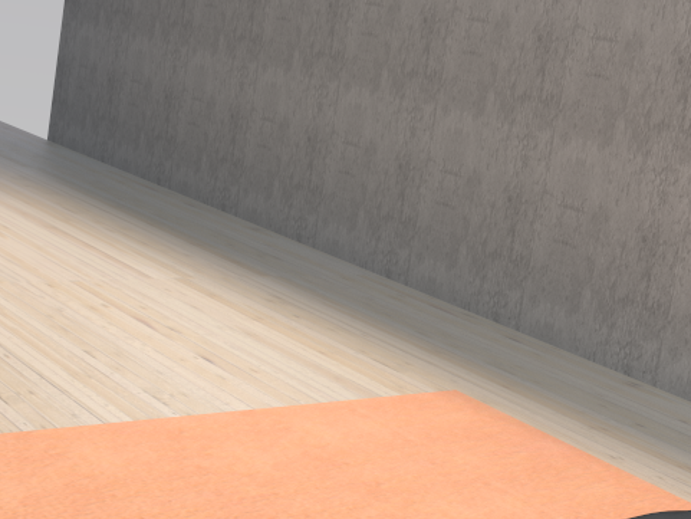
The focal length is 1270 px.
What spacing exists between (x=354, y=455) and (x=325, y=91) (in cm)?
223

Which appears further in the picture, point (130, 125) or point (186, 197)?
point (130, 125)

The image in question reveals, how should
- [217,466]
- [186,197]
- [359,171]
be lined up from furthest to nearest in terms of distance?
[186,197]
[359,171]
[217,466]

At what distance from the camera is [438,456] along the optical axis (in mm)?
2774

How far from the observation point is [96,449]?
246cm

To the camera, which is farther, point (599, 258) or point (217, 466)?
point (599, 258)

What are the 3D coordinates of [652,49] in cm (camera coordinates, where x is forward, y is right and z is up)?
(362, 85, 58)

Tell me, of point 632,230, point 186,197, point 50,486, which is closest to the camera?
point 50,486

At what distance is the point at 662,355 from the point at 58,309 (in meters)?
1.65

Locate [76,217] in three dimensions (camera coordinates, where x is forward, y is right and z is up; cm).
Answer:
(456, -97, 15)

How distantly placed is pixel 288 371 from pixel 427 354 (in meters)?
0.53

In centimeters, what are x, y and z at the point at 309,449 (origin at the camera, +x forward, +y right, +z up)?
(268, -8, -39)

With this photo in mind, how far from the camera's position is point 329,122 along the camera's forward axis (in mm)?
4653

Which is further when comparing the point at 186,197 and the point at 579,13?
the point at 186,197

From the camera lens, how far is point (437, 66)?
4.24 meters

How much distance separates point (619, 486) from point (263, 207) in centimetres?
243

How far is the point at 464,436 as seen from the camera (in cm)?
293

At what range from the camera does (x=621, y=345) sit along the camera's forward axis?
372 centimetres

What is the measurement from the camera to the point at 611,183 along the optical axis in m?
3.73

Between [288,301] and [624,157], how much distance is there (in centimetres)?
106

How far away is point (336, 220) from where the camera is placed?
463 cm

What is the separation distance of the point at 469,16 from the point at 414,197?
2.07 ft

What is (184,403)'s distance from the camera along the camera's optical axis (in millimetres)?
2817
